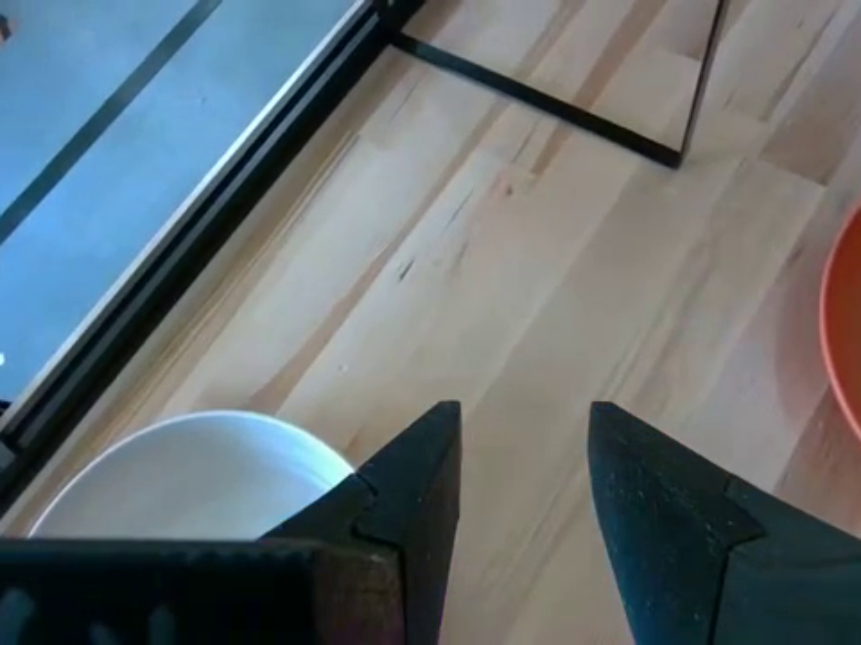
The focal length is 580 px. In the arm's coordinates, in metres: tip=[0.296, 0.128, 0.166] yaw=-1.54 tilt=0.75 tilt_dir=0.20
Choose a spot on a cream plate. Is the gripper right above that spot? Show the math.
Cream plate: pixel (189, 475)
Where the gripper would land: (564, 508)
Error right in the image ≈ -0.193 m
Error up in the image ≈ 0.020 m
Image right, in the arm's axes = (cos(yaw), sin(yaw)) = (cos(-1.54), sin(-1.54)) = (0.031, -1.000)
Image up, in the arm's axes = (-sin(yaw), cos(yaw)) = (1.000, 0.031)
Move = error right × image right + error up × image up = -0.193 × (0.031, -1.000) + 0.020 × (1.000, 0.031) = (0.014, 0.194) m
Goal = tip + move = (0.296, 0.128) + (0.014, 0.194) = (0.310, 0.322) m
Distance to move = √(0.014² + 0.194²) = 0.195 m
Lined up (within 0.02 m)? 0.195 ≥ 0.02, so no
